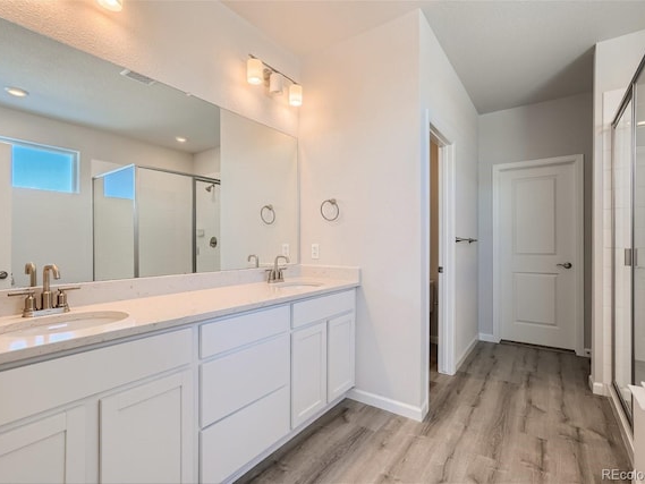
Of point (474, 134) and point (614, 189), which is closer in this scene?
point (614, 189)

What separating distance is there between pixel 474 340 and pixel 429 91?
9.11 ft

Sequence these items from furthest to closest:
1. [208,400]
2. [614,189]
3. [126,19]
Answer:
1. [614,189]
2. [126,19]
3. [208,400]

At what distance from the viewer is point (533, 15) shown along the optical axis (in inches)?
86.4

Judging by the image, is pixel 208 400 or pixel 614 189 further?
pixel 614 189

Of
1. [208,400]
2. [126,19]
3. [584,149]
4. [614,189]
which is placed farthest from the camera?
[584,149]

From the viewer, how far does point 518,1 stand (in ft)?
6.77

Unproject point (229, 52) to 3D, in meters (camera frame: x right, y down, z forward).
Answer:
(-0.61, -1.24, 2.09)

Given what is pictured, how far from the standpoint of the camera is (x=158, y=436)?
3.76ft

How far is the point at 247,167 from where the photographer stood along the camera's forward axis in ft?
7.66

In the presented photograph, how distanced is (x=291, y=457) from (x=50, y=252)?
1.55 metres

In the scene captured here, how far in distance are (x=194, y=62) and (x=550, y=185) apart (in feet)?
12.1

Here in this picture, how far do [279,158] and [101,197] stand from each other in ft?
4.34

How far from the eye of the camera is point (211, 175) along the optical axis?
6.75 ft

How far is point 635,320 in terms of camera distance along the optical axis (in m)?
2.07

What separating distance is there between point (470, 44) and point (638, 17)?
1.04 metres

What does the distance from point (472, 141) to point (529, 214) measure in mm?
1060

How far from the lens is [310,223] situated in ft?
8.56

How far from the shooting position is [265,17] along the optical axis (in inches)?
84.9

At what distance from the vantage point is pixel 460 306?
3.13 metres

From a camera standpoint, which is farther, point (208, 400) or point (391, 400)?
point (391, 400)

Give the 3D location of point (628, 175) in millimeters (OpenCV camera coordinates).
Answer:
(2113, -462, 2306)

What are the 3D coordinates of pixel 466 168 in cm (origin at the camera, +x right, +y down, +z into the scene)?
(148, -76, 337)
